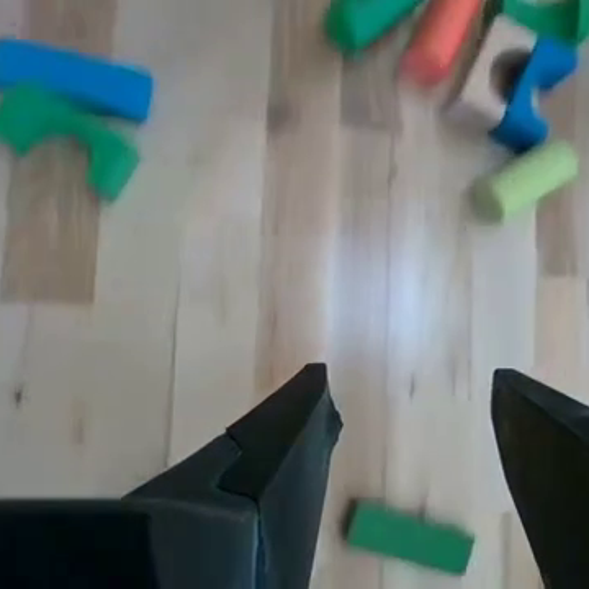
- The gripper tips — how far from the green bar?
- 224 mm
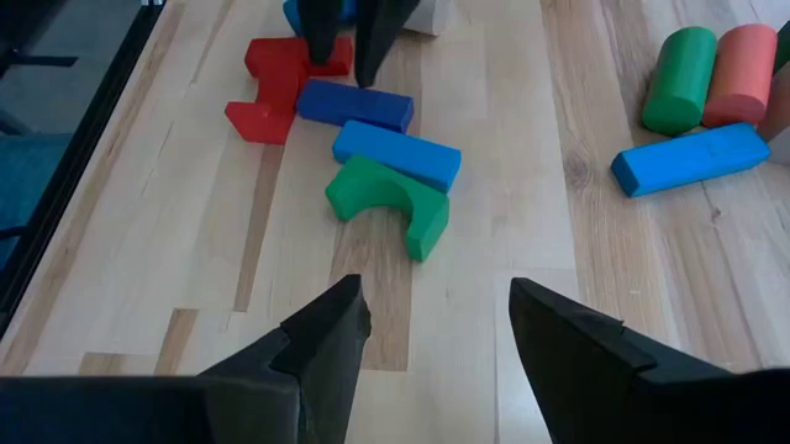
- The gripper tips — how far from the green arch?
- 125 mm
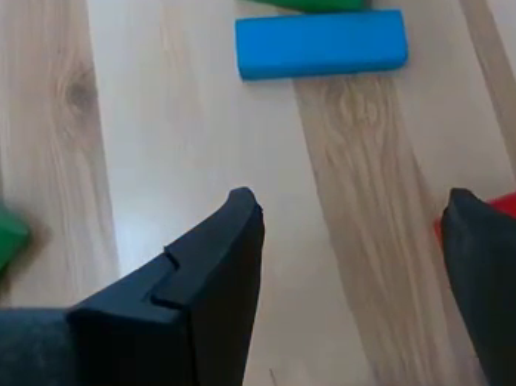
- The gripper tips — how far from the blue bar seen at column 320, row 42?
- 116 mm
